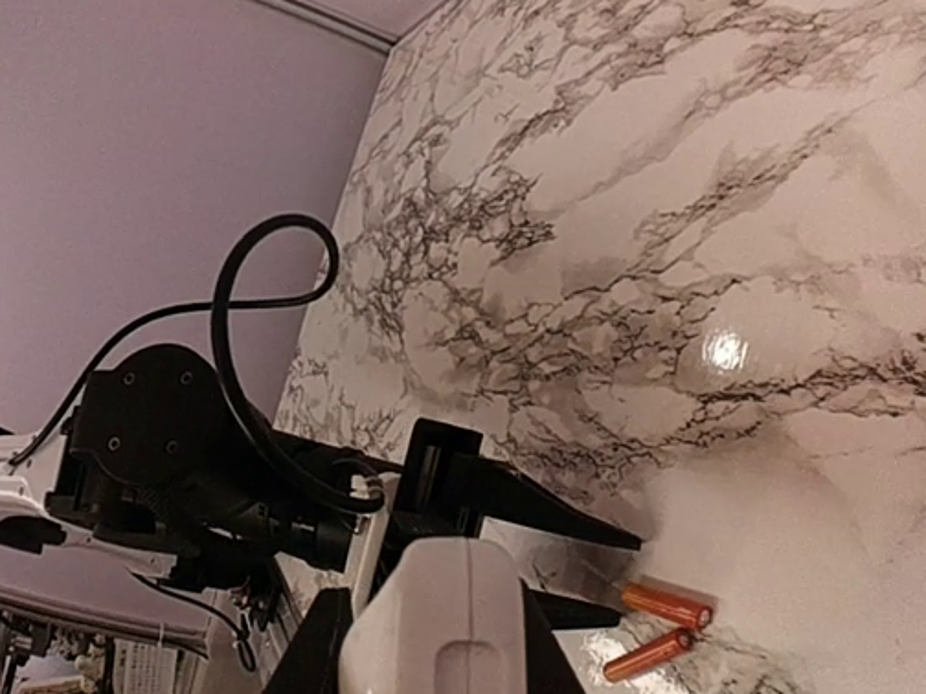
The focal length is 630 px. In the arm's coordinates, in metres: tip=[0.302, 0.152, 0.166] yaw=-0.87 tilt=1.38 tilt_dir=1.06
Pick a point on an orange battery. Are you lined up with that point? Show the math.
Orange battery: at (677, 643)
Where the gripper would land if lowered straight down: (845, 602)
Offset right in the image ≈ -0.069 m
Offset up in the image ≈ 0.005 m, ignoring height (the point only appears below the landing spot because of the viewpoint)
Image right, in the arm's axes = (cos(yaw), sin(yaw)) = (cos(-0.87), sin(-0.87)) = (0.645, -0.764)
Image up, in the arm's axes = (-sin(yaw), cos(yaw)) = (0.764, 0.645)
Move = offset right × image right + offset up × image up = -0.069 × (0.645, -0.764) + 0.005 × (0.764, 0.645) = (-0.041, 0.056) m
Target = tip + move = (0.302, 0.152) + (-0.041, 0.056) = (0.261, 0.208) m
Distance to move = √((-0.041)² + 0.056²) = 0.069 m
Lined up (within 0.02 m)? 0.069 ≥ 0.02, so no
